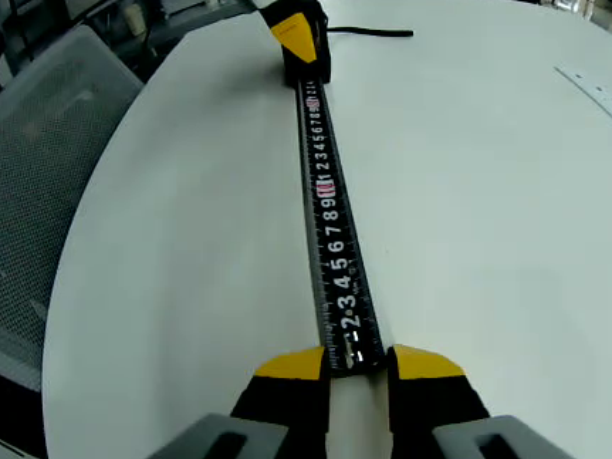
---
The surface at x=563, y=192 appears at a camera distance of 15.1 centimetres.
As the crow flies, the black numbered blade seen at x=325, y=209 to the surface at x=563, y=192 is 16.7 centimetres.
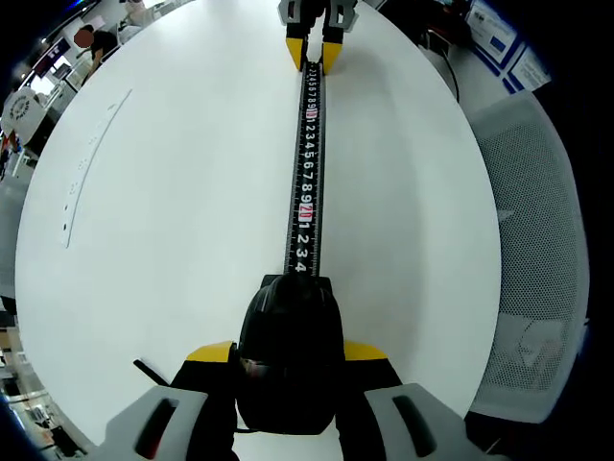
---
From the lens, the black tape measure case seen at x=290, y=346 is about 7.4 centimetres away.
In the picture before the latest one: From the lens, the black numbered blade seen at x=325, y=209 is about 16.2 centimetres away.
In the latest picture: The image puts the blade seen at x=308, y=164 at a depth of 14.9 centimetres.
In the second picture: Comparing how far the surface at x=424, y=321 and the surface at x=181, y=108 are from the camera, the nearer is the surface at x=424, y=321.
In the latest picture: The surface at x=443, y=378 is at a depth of 13.1 centimetres.
